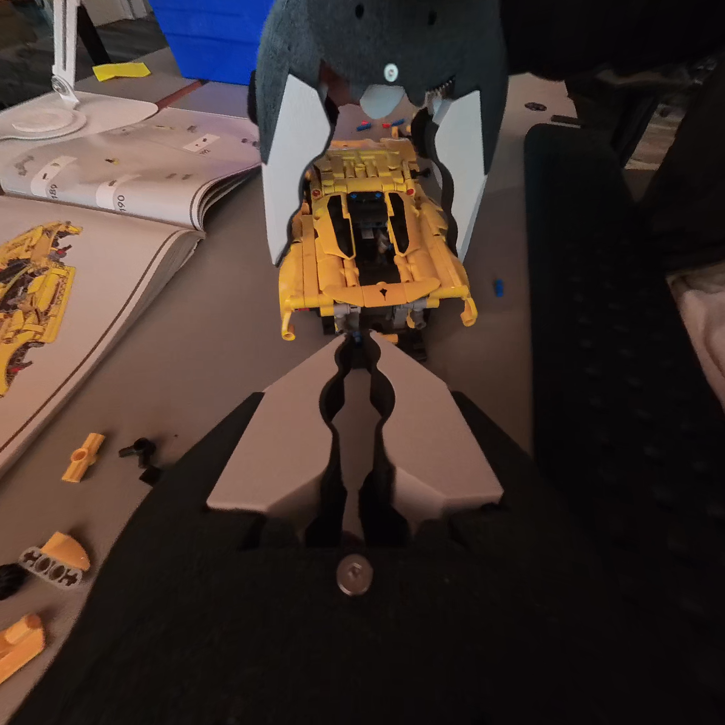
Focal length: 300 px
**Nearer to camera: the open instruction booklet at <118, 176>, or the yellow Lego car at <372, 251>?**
It's the yellow Lego car.

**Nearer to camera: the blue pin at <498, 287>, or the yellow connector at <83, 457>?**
It's the yellow connector.

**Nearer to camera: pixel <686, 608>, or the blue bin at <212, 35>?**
It's pixel <686, 608>.

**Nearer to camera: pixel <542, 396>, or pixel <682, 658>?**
It's pixel <682, 658>.

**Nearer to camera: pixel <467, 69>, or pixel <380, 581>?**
It's pixel <380, 581>.

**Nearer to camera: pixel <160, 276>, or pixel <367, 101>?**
It's pixel <367, 101>.

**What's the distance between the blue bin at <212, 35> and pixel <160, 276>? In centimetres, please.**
Close to 46.7 cm.

